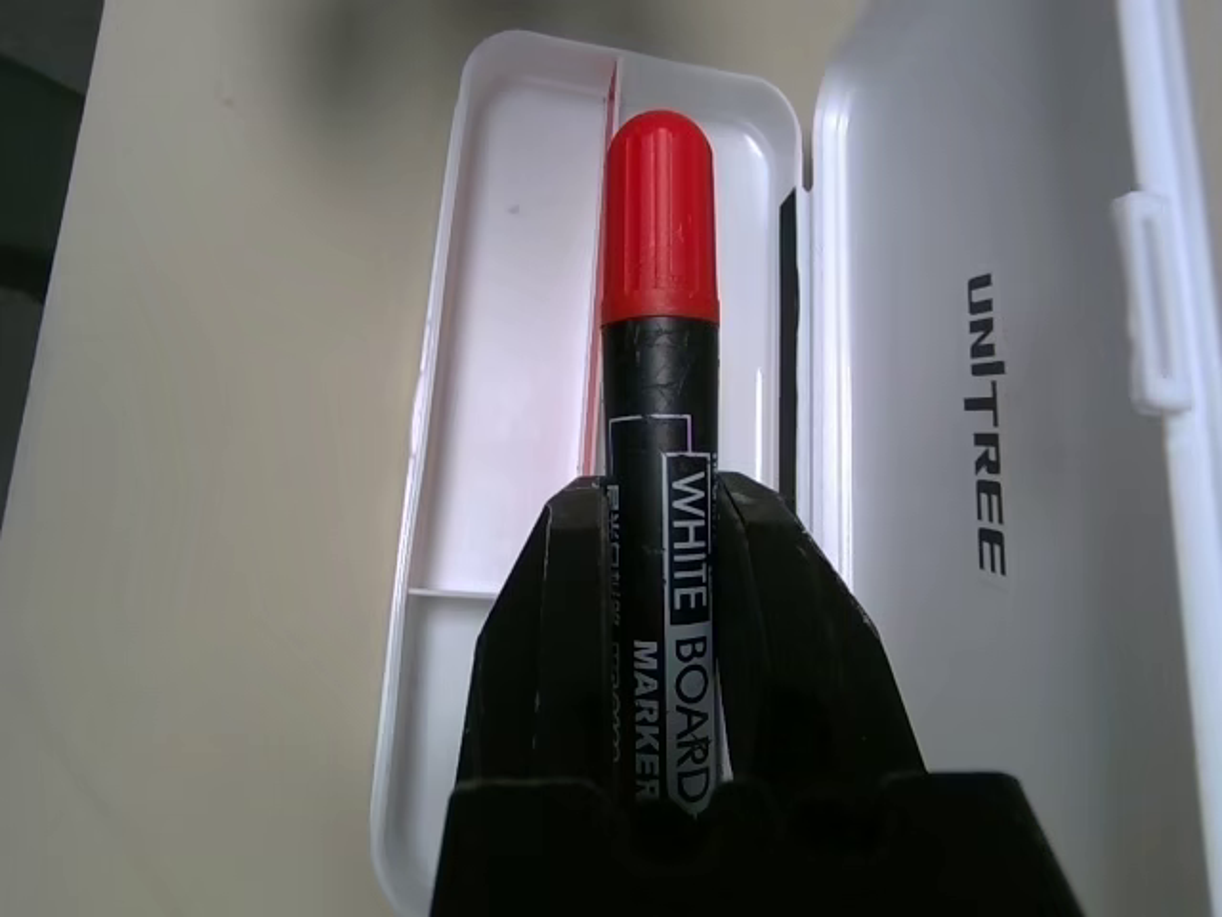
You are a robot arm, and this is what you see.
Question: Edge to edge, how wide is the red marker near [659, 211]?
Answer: I'd estimate 15mm.

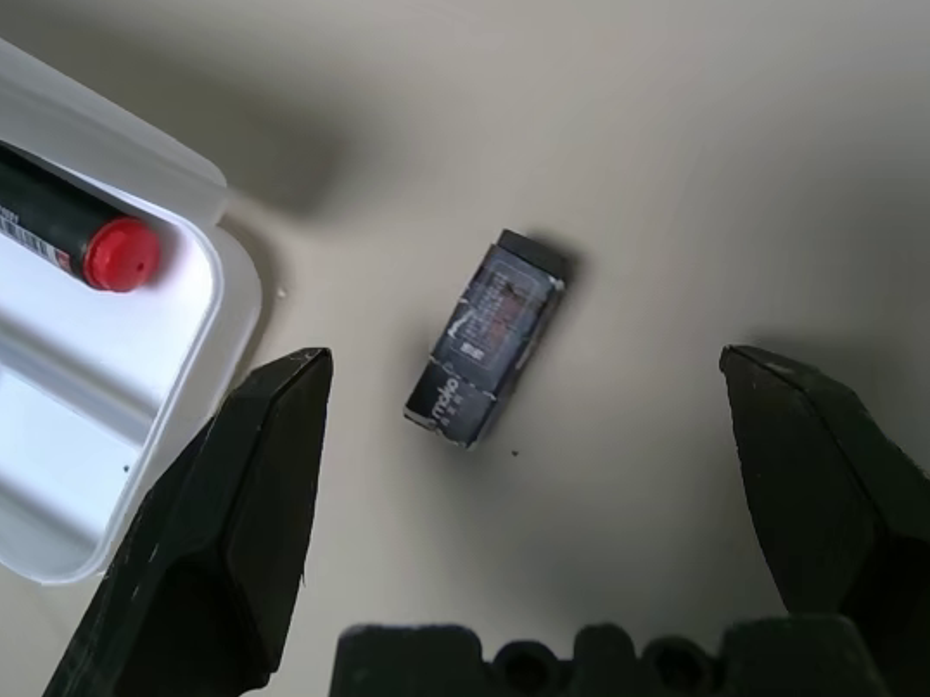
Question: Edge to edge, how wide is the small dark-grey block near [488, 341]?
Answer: I'd estimate 18mm.

